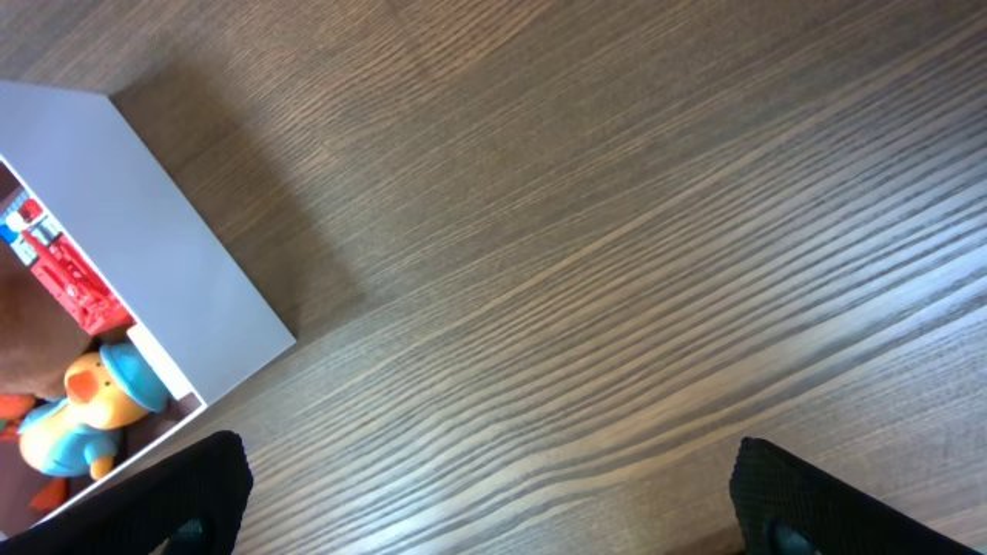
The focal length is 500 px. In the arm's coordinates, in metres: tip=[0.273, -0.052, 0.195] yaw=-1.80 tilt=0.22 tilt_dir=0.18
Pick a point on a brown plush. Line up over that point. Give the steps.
Brown plush: at (42, 338)
Spot straight below the gripper: (522, 257)
Offset right in the picture ≈ -0.280 m
Offset up in the picture ≈ -0.048 m
Picture right, in the arm's axes = (cos(yaw), sin(yaw)) = (cos(-1.80), sin(-1.80)) = (-0.227, -0.974)
Picture up, in the arm's axes = (-sin(yaw), cos(yaw)) = (0.974, -0.227)
Move = offset right × picture right + offset up × picture up = -0.280 × (-0.227, -0.974) + (-0.048) × (0.974, -0.227) = (0.017, 0.284) m
New position = tip + move = (0.273, -0.052) + (0.017, 0.284) = (0.290, 0.232) m
Distance to move = √(0.017² + 0.284²) = 0.285 m
Already lined up (within 0.02 m)? 0.285 ≥ 0.02, so no
